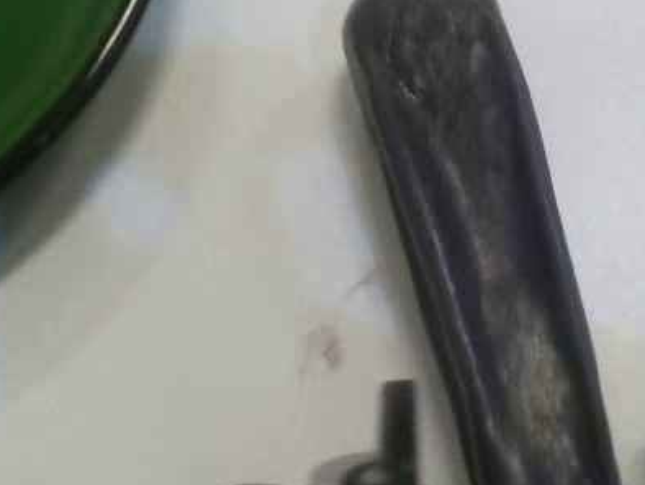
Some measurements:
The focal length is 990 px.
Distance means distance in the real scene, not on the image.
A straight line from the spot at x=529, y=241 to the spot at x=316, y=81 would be 8.4 centimeters long.
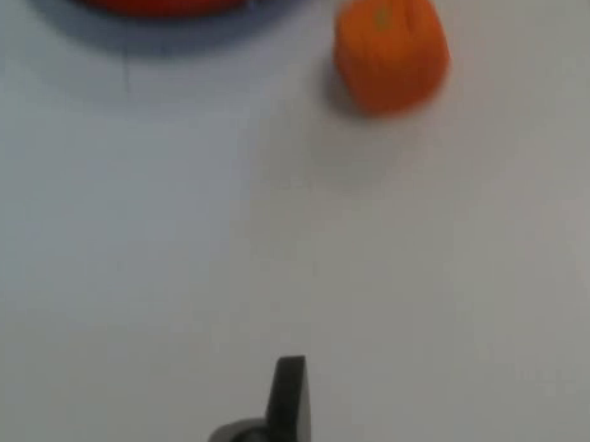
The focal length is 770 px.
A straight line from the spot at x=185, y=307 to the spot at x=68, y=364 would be 7.0 centimeters long.
